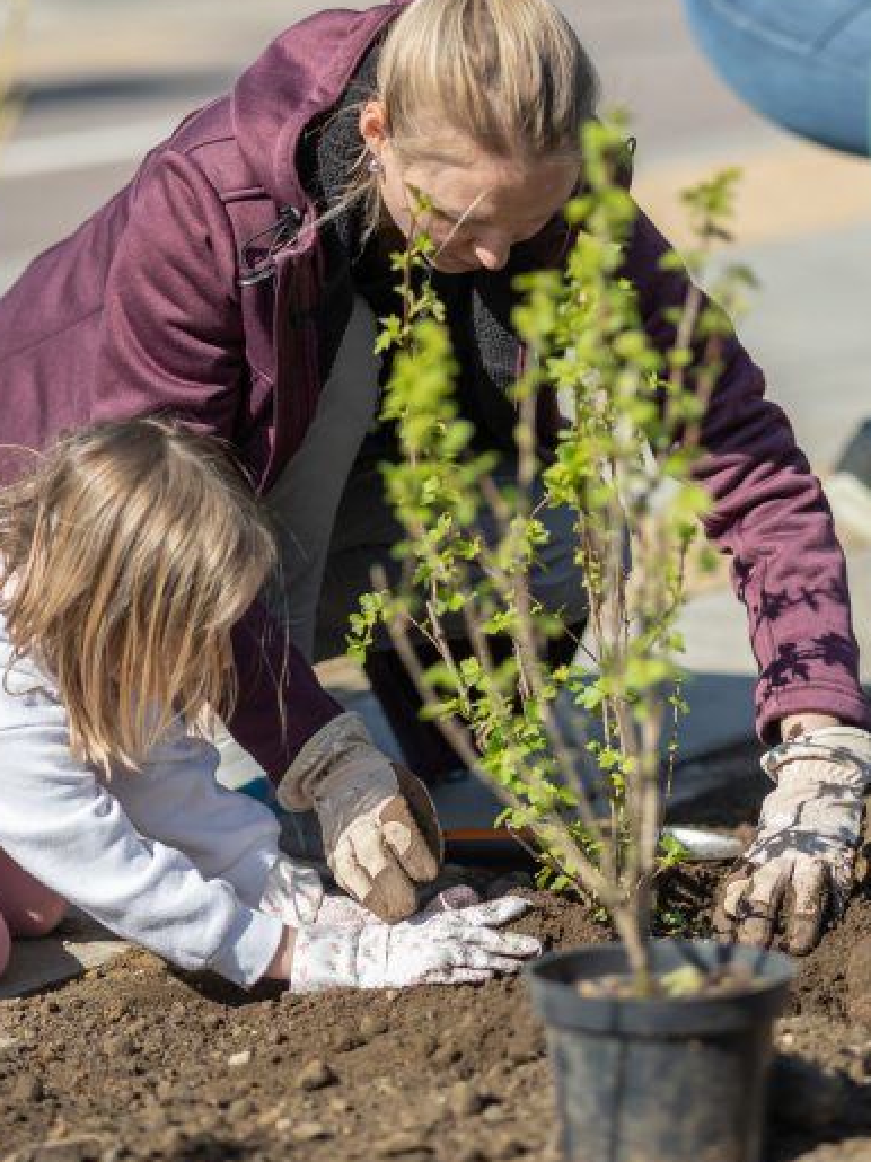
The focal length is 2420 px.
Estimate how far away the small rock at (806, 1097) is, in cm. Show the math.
Endpoints: (770, 1093), (853, 1093)
Actual size ≈ 8.9 cm
Size in pixels = 853 − 770 = 83 px
Distance from the camera = focal length × actual size / size in pixels = 2420 × 8.9 / 83 = 259.5 cm
